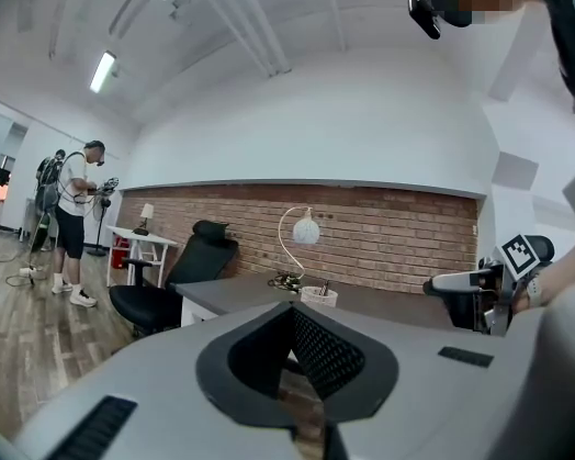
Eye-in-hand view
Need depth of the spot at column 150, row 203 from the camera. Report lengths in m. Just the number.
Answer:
2.141
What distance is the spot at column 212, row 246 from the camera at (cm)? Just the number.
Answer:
133.6
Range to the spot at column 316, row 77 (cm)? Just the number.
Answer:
124.0
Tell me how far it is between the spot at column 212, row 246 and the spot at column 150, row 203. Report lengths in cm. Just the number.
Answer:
177.8
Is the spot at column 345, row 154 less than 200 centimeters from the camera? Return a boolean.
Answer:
True
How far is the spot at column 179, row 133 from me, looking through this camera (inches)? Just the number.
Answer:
76.7
